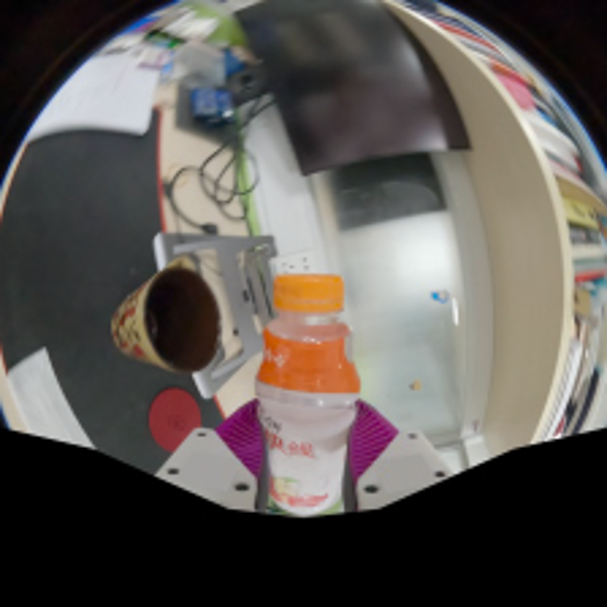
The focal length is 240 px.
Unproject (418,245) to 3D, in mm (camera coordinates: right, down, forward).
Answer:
(214, -107, 401)

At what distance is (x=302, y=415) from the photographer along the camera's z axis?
94 millimetres

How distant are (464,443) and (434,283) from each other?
1.385 ft

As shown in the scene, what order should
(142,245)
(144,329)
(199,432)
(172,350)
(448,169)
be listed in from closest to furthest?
1. (199,432)
2. (144,329)
3. (172,350)
4. (142,245)
5. (448,169)

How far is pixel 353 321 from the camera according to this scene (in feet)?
1.570

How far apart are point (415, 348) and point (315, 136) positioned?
44.8 cm

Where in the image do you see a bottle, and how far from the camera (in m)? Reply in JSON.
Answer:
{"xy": [302, 407], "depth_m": 0.093}

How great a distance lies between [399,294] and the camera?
1.428 feet

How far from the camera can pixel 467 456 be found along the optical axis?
361 mm

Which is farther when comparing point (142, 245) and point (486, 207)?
point (486, 207)

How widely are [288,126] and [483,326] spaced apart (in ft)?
1.740

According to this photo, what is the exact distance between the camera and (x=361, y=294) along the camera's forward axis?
0.460 meters

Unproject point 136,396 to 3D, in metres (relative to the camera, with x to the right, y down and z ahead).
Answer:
(-0.186, 0.105, 0.195)

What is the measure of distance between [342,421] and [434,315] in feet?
1.315

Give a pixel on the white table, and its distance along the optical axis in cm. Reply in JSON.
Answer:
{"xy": [407, 299], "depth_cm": 43.3}

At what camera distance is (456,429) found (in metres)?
0.443

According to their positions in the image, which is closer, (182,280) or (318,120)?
(182,280)

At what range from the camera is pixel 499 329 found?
0.333m

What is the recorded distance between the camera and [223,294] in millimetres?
365
